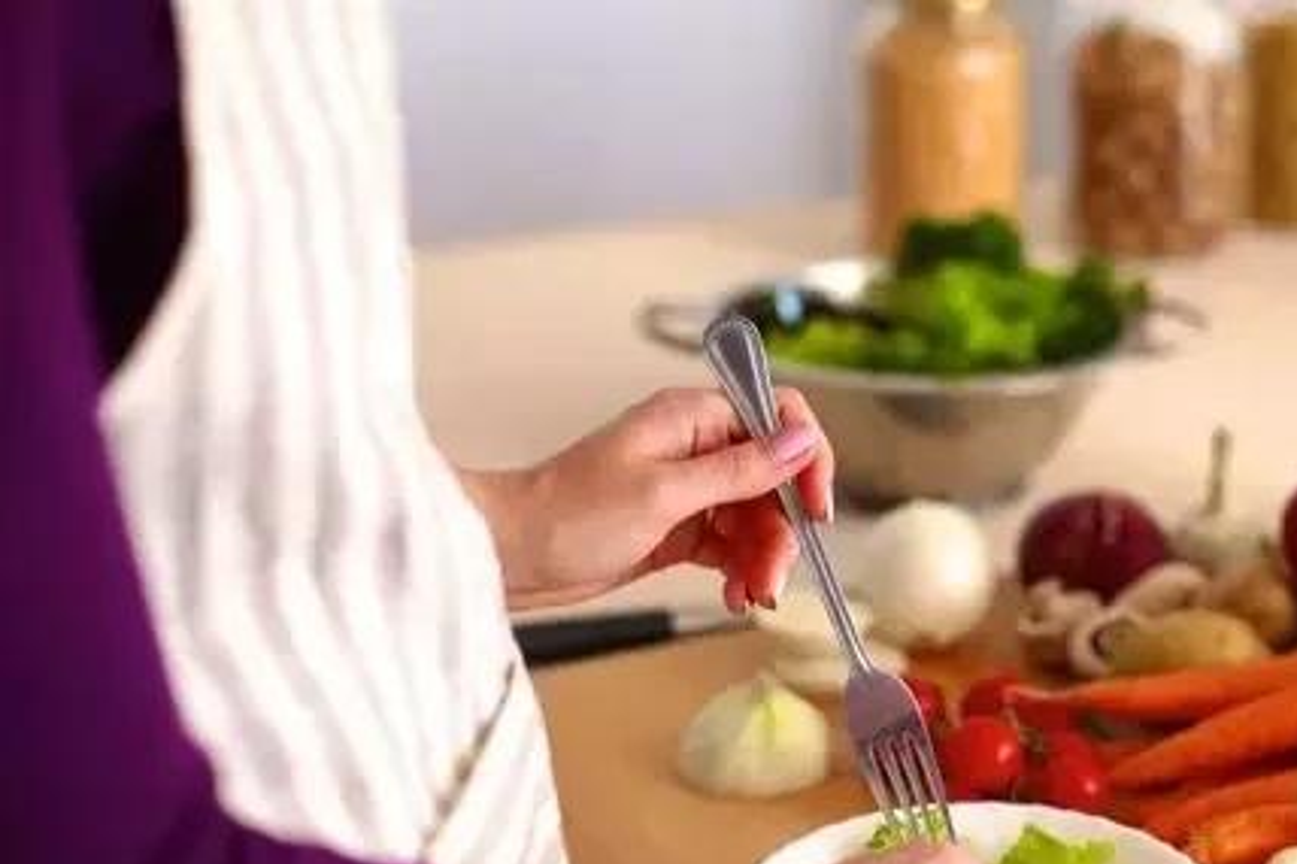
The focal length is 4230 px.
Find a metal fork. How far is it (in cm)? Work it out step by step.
Pixel: (871, 686)
Edge pixels: (725, 316), (931, 838)
Size in the image = sqrt((931 - 725)^2 + (838 - 316)^2) = 561 px
Real size: about 20.2 cm
Depth = focal length * real size / size in the image = 4230 * 20.2 / 561 = 152.3 cm
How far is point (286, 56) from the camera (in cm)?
128.0
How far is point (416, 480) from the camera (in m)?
1.313
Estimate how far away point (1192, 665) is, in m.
1.704
